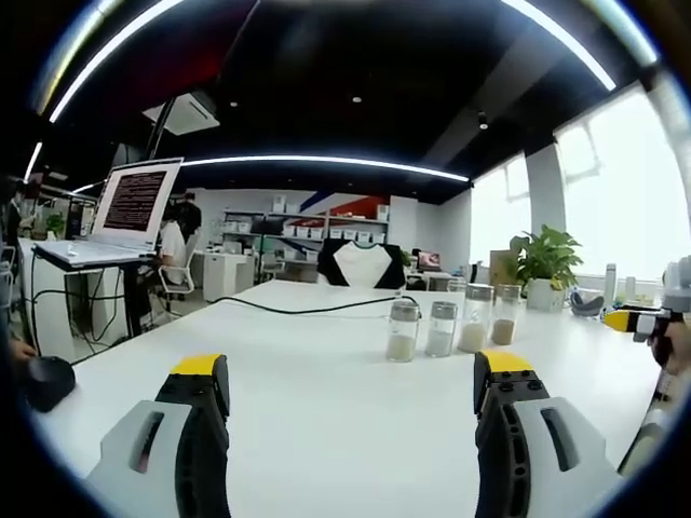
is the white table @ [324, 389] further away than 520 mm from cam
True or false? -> false
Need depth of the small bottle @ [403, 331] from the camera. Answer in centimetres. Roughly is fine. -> 32
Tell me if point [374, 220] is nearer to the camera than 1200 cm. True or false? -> true
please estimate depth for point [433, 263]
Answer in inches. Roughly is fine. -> 128
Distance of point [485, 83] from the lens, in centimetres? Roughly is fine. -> 151
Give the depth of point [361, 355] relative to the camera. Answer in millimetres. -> 339
